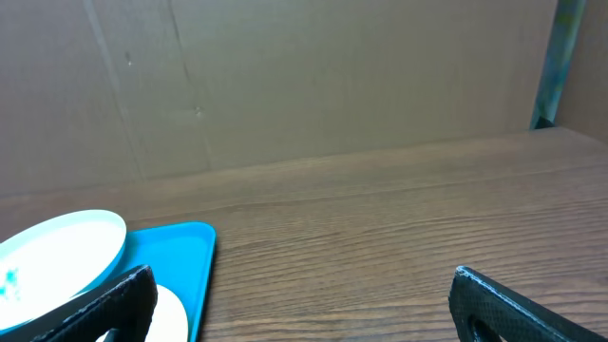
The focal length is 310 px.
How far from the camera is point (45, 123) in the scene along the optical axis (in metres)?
0.603

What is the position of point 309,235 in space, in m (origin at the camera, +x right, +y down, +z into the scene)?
(0.011, 0.087, 0.413)

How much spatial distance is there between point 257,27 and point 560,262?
540 millimetres

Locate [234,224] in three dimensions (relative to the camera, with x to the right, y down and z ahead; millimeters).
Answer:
(-99, 81, 456)

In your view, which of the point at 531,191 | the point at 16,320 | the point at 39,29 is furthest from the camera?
the point at 39,29

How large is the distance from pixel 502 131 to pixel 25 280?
0.831m

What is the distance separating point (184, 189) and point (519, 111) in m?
0.678

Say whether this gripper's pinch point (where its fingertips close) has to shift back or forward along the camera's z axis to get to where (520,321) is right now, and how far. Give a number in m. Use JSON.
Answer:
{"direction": "back", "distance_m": 0.029}

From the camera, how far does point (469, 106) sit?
2.001 ft

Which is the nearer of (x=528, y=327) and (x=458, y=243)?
(x=528, y=327)

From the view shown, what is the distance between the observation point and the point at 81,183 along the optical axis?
26.00 inches

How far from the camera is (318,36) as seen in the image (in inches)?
21.58

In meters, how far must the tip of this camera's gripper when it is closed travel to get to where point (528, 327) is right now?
0.057

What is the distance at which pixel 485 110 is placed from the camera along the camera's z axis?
61.4cm

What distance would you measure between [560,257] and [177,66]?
62.8cm

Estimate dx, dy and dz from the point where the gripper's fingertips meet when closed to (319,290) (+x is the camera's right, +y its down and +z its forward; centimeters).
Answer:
(2.0, 9.3, 23.3)

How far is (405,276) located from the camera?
0.330 meters

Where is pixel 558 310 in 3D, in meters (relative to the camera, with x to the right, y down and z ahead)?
(0.232, 0.127, 0.275)

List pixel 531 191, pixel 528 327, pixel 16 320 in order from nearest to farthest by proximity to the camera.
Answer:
pixel 528 327 → pixel 16 320 → pixel 531 191

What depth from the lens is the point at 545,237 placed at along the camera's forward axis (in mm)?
357

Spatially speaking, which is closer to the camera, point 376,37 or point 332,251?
point 332,251

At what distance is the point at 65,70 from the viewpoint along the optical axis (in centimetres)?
56.2

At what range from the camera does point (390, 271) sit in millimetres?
340

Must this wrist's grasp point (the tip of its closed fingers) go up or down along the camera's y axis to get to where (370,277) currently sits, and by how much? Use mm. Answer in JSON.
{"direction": "down", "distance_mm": 83}

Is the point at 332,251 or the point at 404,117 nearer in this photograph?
the point at 332,251

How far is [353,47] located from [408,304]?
0.437 metres

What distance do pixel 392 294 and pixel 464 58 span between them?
1.550 feet
